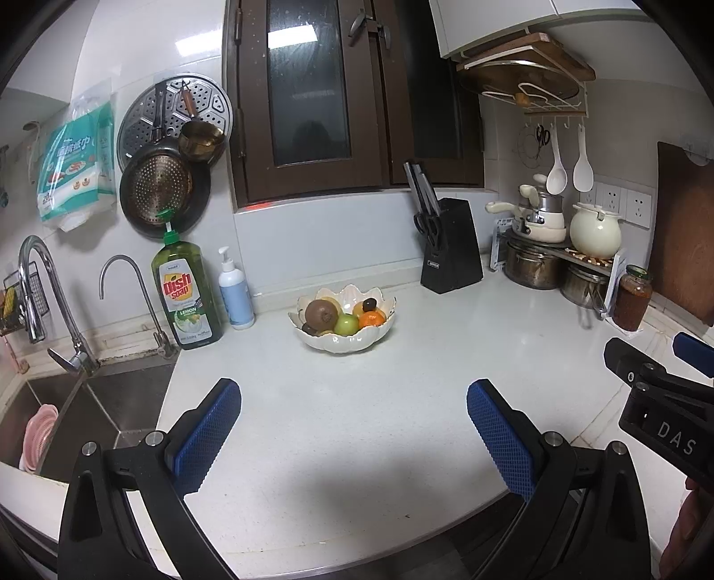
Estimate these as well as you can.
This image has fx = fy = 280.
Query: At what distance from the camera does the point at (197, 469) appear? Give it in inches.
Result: 2.6 inches.
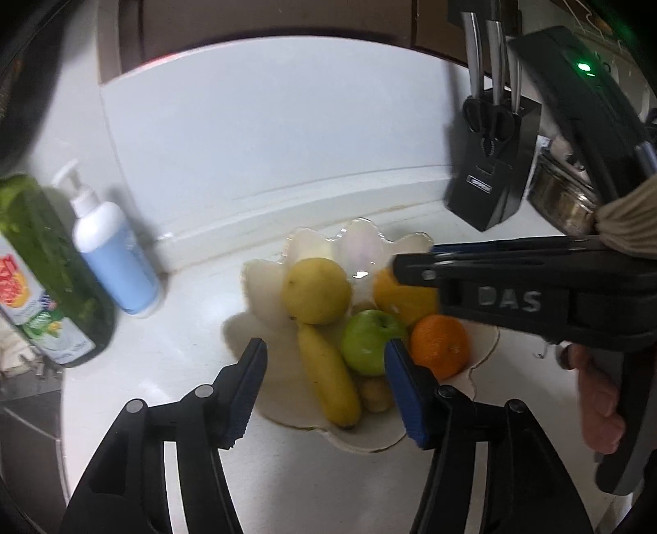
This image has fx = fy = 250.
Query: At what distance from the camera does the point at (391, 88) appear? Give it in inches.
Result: 9.6 inches.
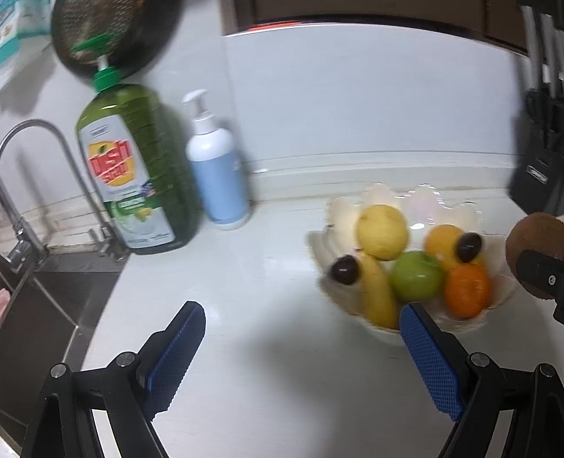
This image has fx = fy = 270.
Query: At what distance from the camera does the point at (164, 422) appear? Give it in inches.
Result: 6.8 inches.
